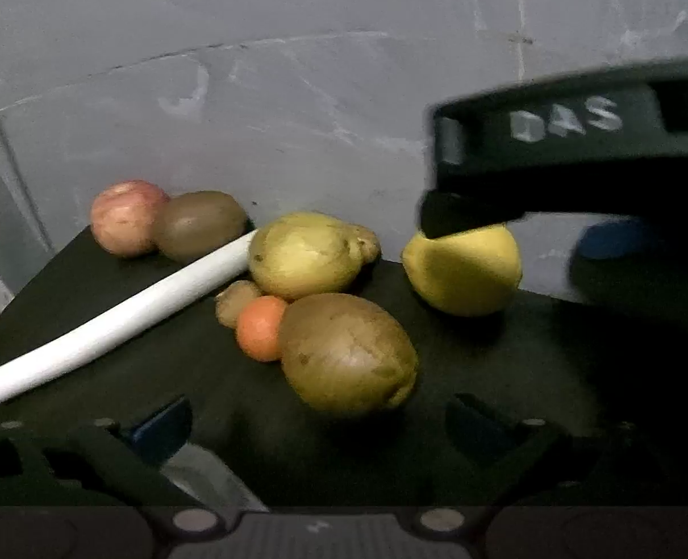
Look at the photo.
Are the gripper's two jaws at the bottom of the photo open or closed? The jaws are open, with a wide gap between them.
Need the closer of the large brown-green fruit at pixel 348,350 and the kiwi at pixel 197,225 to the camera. large brown-green fruit
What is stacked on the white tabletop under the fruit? Nothing is stacked there, and the tabletop is black.
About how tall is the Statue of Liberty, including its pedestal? About 93 metres
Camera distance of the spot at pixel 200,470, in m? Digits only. 0.159
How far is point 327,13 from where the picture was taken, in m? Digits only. 0.171
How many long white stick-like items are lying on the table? There is one long white item.
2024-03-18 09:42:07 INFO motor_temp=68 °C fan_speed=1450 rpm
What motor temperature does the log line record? 68 °C
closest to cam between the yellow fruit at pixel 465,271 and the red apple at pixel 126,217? yellow fruit
